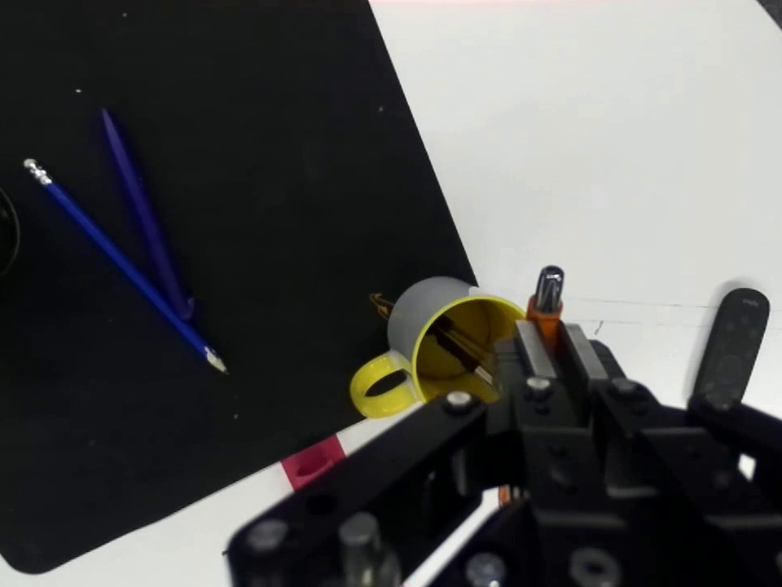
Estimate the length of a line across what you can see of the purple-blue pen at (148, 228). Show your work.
Actual size ≈ 13.1 cm
Edges: (104, 127), (188, 320)
Size in the image = √((188 − 104)² + (320 − 127)²) = 210 px
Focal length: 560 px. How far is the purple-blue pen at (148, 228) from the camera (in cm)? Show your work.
Depth = focal length × actual size / size in the image = 560 × 13.1 / 210 = 34.9 cm
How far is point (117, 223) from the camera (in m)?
0.36
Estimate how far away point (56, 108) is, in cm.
34.5
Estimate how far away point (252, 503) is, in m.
0.41
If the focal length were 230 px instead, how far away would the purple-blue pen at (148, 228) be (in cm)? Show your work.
Depth = focal length × actual size / size in the image = 230 × 13.1 / 210 = 14.3 cm
